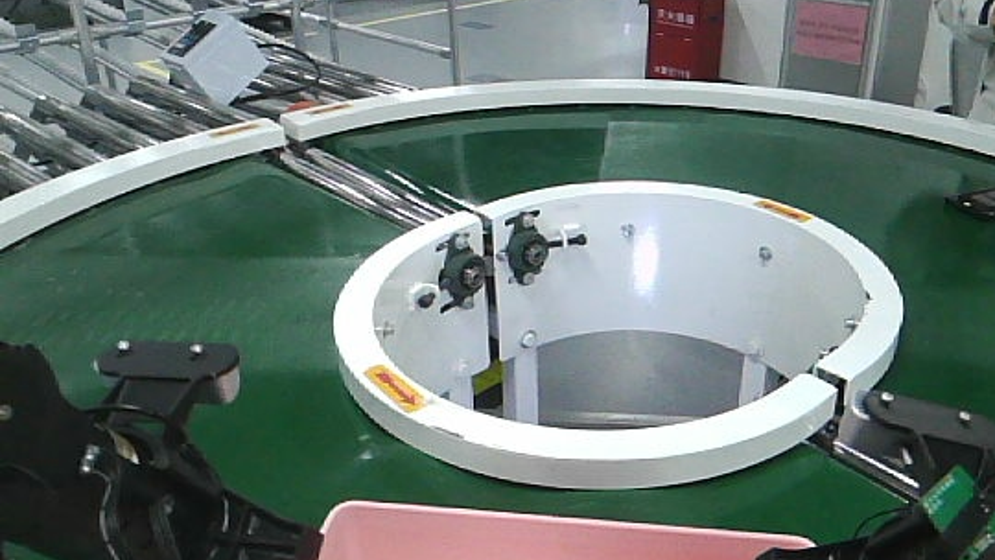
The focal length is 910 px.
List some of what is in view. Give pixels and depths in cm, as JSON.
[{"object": "black grey water dispenser", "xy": [859, 11], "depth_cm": 328.4}]
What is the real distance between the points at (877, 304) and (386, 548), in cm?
60.6
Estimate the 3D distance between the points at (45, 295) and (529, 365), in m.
0.629
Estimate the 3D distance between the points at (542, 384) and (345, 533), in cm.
75.7
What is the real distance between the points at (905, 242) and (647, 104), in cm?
67.9
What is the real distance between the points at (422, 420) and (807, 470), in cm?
34.5
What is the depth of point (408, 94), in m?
1.666
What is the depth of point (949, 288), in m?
1.113
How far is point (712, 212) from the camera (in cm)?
125.6
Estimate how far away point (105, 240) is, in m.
1.245
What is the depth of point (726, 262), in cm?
127.4
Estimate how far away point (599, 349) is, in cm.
235.6
